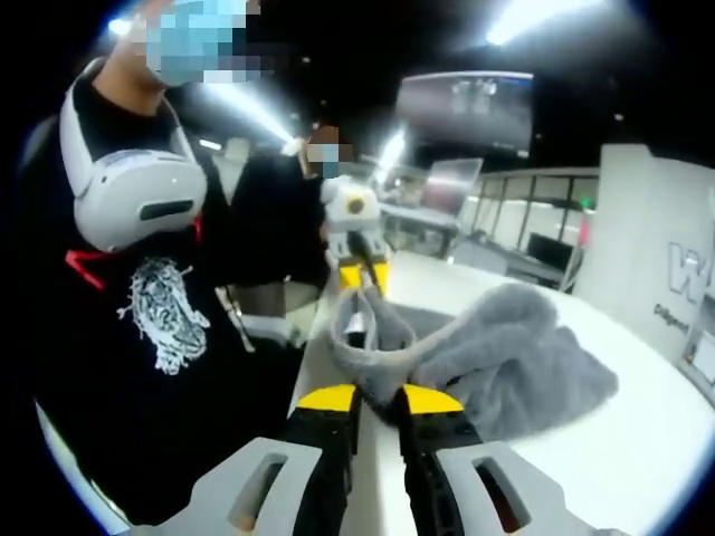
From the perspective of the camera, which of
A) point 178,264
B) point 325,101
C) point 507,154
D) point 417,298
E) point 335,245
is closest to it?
point 178,264

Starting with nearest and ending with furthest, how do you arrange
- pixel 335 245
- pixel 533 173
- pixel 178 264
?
1. pixel 178 264
2. pixel 335 245
3. pixel 533 173

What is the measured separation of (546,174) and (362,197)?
4737 mm

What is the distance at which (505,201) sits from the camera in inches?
170.54

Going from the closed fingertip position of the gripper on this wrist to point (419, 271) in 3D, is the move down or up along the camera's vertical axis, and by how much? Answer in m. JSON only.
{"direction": "up", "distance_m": 0.072}

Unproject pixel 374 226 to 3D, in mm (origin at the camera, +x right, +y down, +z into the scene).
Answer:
(5, -80, 356)

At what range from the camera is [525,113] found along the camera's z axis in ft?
1.662

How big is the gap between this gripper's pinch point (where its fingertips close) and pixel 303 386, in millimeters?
76

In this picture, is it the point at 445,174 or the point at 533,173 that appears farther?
the point at 533,173

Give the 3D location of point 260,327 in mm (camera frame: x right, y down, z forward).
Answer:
(-243, 108, 476)

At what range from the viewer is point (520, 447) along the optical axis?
0.122 m

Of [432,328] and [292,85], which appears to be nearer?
[432,328]

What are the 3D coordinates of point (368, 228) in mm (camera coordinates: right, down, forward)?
(-5, -76, 353)

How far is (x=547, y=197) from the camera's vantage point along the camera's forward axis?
319.3cm

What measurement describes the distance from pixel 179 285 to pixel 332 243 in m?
0.217

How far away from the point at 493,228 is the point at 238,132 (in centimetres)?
583.4

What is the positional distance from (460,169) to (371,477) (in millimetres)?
891

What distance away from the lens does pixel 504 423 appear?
0.473 feet

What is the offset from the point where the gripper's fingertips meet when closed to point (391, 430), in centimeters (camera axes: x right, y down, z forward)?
(0.2, 4.6, 0.7)

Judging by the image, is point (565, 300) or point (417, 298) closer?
point (417, 298)

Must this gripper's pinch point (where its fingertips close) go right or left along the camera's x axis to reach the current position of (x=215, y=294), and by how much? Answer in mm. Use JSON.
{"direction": "left", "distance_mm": 242}

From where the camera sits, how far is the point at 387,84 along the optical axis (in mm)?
2400

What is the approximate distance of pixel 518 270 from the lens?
2.064 meters

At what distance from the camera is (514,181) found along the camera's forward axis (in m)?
4.090

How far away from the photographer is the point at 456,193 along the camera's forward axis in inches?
29.61

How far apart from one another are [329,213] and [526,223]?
4591 millimetres

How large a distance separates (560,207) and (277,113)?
16.788 ft
